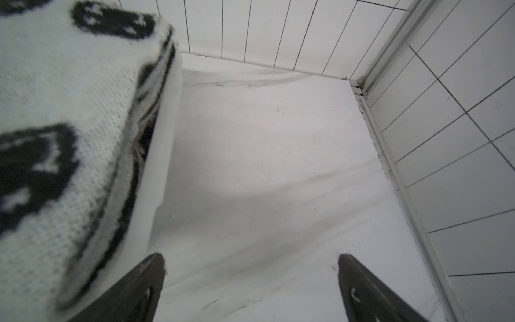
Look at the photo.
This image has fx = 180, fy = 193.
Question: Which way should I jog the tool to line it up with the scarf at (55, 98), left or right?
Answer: Left

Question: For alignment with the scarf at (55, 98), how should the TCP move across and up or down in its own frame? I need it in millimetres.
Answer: 121 mm to the left, 71 mm up

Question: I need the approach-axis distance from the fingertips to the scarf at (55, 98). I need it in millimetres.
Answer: Around 50 mm

